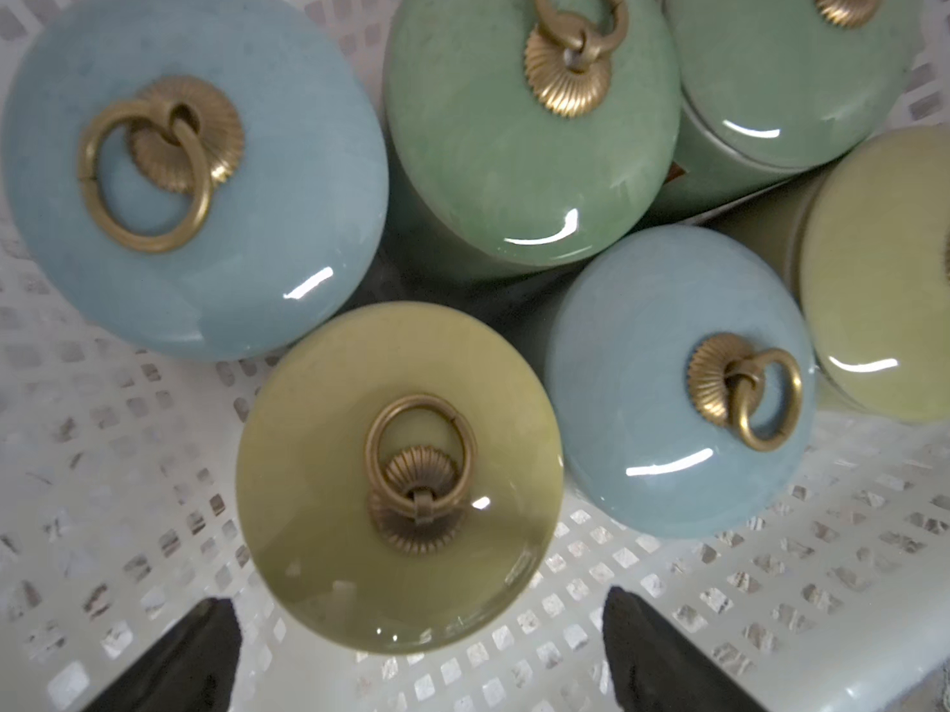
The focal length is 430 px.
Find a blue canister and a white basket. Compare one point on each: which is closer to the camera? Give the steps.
Blue canister: pixel (195, 151), depth ≈ 8.0 cm
White basket: pixel (24, 515), depth ≈ 10.1 cm
Depths: 8.0 < 10.1
Closer: blue canister
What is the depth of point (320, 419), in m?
0.093
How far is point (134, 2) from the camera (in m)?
0.084
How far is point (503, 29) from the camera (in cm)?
9.4
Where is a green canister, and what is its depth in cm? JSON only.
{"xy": [533, 97], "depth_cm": 9.6}
